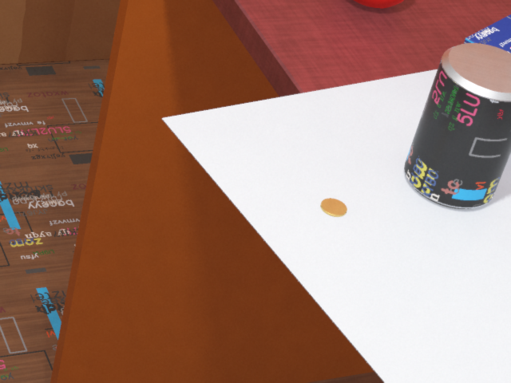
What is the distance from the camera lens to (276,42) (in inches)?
48.91

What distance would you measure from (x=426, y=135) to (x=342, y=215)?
0.091 meters

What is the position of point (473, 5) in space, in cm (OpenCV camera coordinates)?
(21.0, -18.0, 137.8)

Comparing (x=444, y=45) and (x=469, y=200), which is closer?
(x=469, y=200)

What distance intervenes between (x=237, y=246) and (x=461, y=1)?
545 millimetres

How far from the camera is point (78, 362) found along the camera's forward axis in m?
1.828

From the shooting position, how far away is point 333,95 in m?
1.193

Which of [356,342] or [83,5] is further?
[83,5]

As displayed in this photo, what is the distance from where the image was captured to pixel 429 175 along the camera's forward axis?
108.9 cm

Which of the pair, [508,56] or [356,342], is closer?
[356,342]

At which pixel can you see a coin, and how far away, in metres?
(334, 207), 1.065 metres

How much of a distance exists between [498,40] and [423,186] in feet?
0.642

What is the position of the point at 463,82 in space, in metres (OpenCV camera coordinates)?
(0.152, -0.080, 1.040)

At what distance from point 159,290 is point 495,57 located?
2.680ft

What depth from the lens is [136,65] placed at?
61.22 inches

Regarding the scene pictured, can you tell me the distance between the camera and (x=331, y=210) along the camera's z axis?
106.2 centimetres

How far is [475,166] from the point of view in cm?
107.2

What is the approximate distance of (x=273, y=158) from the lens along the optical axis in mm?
1102
